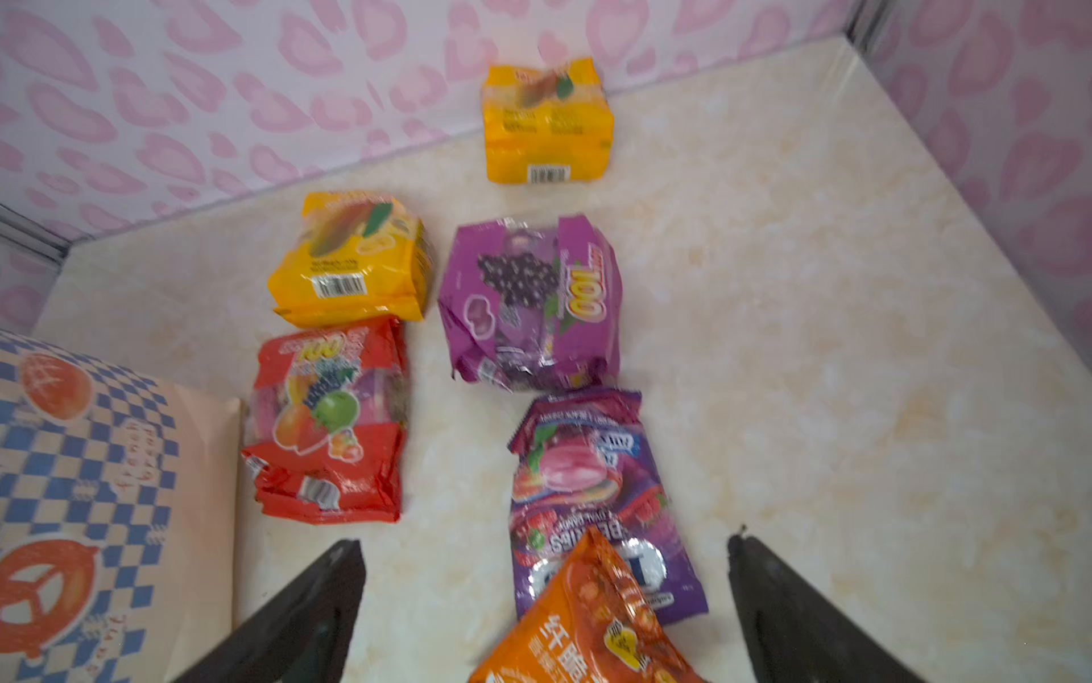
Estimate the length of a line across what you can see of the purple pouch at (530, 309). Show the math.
Real size ≈ 14.1 cm
Opposite edges: (526, 222), (534, 388)
Apparent size = √((534 - 526)² + (388 - 222)²) = 166 px
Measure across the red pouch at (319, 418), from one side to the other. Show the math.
Real size ≈ 14.1 cm
Opposite edges: (249, 414), (405, 423)
Apparent size = √((405 - 249)² + (423 - 414)²) = 156 px
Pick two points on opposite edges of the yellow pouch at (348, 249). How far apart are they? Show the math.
Real size ≈ 13.8 cm
Opposite edges: (344, 191), (353, 320)
Apparent size = √((353 - 344)² + (320 - 191)²) = 129 px
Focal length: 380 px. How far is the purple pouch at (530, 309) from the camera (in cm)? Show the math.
Depth = focal length × real size / apparent size = 380 × 14.1 / 166 = 32.3 cm
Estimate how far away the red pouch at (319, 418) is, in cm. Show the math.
Depth = focal length × real size / apparent size = 380 × 14.1 / 156 = 34.3 cm
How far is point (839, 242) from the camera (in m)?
0.36
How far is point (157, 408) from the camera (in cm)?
29.6
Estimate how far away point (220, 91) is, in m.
0.46
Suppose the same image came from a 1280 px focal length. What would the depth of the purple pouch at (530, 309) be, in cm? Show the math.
Depth = focal length × real size / apparent size = 1280 × 14.1 / 166 = 108.7 cm
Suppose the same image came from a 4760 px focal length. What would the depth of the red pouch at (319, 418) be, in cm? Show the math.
Depth = focal length × real size / apparent size = 4760 × 14.1 / 156 = 430.2 cm
